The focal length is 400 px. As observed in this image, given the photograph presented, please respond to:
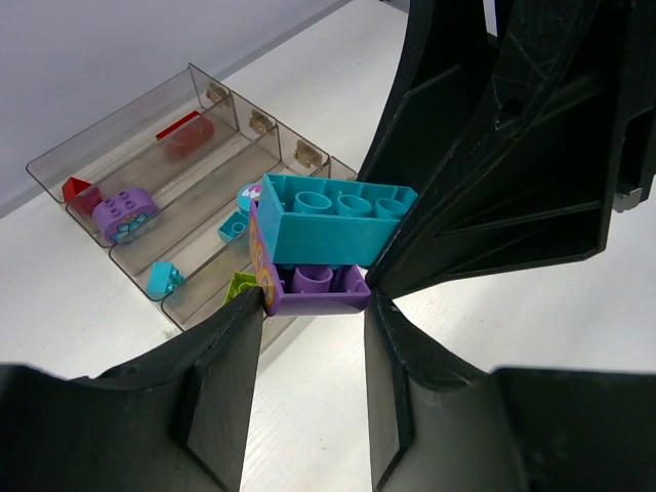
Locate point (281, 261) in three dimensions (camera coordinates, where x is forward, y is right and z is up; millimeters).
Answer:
(129, -14, -3)

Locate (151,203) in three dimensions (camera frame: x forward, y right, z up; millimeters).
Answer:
(427, -185, 52)

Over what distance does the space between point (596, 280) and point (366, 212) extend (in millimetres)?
395

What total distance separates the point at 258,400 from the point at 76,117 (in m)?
0.410

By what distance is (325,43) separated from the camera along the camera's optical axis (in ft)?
2.069

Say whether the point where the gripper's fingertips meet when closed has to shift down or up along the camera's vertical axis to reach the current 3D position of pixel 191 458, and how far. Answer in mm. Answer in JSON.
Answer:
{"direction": "down", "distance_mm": 21}

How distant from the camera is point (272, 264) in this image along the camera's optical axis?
129 mm

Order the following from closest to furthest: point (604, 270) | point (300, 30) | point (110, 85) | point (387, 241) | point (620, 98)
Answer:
point (620, 98), point (387, 241), point (604, 270), point (110, 85), point (300, 30)

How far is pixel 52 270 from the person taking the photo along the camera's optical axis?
422mm

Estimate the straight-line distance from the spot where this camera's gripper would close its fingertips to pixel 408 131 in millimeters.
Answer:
73

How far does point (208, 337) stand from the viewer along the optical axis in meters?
0.095

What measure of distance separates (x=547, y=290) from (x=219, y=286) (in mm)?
338

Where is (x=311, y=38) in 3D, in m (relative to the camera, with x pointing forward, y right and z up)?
(0.637, -0.021, 0.342)

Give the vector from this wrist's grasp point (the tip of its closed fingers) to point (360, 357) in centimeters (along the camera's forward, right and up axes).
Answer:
(22.8, 4.0, -8.2)

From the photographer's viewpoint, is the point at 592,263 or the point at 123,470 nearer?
the point at 123,470

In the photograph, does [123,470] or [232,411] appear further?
[232,411]

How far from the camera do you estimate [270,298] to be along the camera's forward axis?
0.425 ft

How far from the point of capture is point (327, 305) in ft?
0.424

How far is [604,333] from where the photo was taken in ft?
1.284

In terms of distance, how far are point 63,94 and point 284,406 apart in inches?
17.05

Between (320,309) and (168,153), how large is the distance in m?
0.391

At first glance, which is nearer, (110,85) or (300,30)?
(110,85)

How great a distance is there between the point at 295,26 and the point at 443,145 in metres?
0.618

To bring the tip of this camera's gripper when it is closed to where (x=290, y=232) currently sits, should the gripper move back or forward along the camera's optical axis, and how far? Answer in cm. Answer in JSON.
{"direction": "back", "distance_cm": 2.5}

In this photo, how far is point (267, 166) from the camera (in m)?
0.481

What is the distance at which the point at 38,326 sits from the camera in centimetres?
39.0

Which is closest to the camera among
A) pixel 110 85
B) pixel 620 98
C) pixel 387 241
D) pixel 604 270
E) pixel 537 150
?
pixel 620 98
